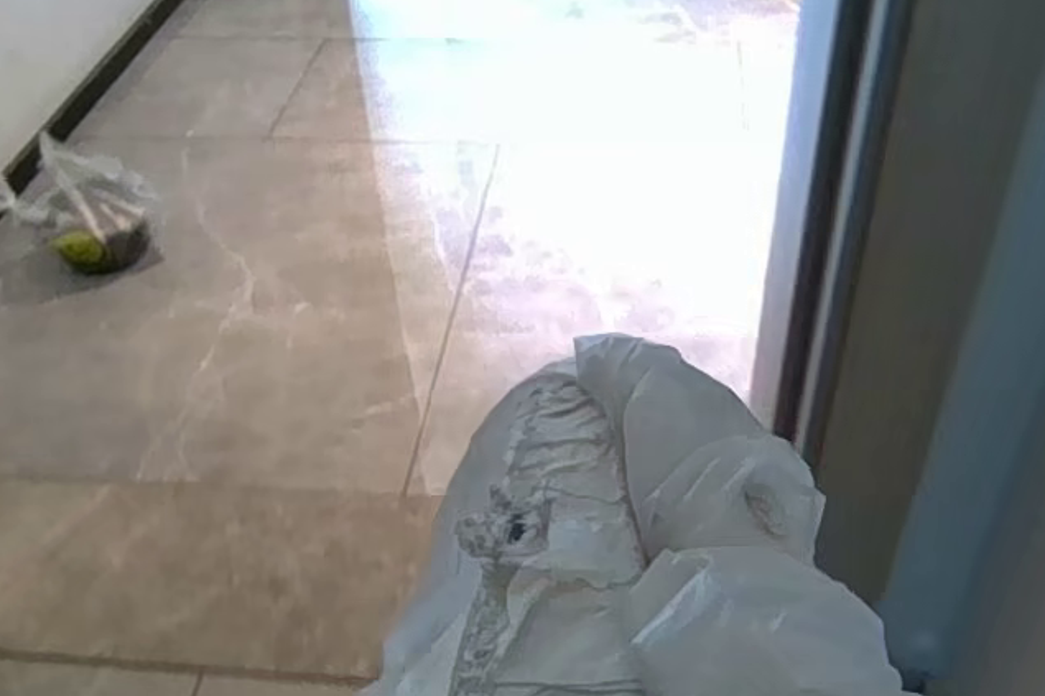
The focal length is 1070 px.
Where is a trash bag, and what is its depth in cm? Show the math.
Location: (86, 206)
Edge pixels: (49, 248), (99, 157)
Size in the image = √((99 − 49)² + (248 − 157)²) = 104 px
Real size ≈ 15.6 cm
Distance = focal length × real size / size in the image = 1070 × 15.6 / 104 = 160.5 cm
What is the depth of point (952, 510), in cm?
80.6
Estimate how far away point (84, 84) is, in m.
1.937
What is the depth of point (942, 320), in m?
0.675
